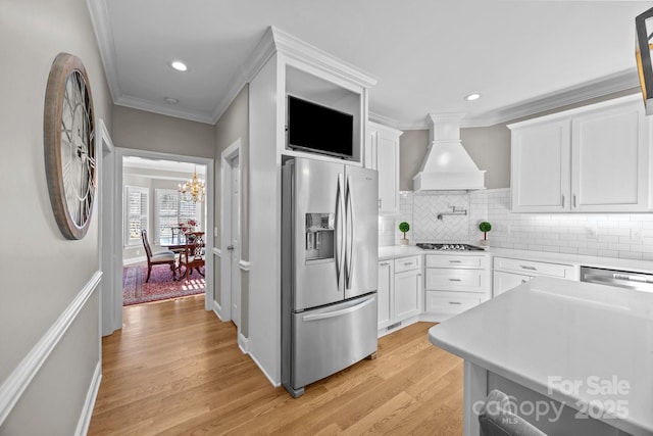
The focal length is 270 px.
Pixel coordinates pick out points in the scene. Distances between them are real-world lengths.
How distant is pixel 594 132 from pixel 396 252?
7.52 feet

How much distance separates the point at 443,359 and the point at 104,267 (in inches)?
143

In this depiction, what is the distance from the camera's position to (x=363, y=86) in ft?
8.64

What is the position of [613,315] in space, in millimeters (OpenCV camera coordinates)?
(1134, 383, 1064)

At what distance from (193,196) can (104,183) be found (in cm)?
377

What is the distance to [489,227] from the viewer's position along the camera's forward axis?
358 centimetres

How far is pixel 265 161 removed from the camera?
7.27 feet

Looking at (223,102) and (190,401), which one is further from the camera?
(223,102)

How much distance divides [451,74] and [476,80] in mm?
328

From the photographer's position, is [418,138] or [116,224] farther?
[418,138]

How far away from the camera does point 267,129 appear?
2182 mm

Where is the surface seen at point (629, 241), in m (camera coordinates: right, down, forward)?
(3.04, 0.24, 2.71)

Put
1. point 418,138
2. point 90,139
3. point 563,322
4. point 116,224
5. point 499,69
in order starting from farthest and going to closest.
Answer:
point 418,138 → point 116,224 → point 499,69 → point 90,139 → point 563,322

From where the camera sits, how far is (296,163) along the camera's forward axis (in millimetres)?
1923

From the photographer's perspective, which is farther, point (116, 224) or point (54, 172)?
point (116, 224)

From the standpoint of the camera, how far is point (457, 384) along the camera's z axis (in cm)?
214

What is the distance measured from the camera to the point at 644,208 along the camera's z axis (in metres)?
2.43

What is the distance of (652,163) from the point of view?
2393mm

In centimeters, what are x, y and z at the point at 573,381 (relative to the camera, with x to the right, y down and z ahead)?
(58, 38, 63)

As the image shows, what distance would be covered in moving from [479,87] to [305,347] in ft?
10.1

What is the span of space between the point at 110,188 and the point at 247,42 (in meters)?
2.18

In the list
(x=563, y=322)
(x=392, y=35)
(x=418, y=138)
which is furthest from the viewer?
(x=418, y=138)

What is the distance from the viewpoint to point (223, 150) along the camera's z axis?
10.8 ft
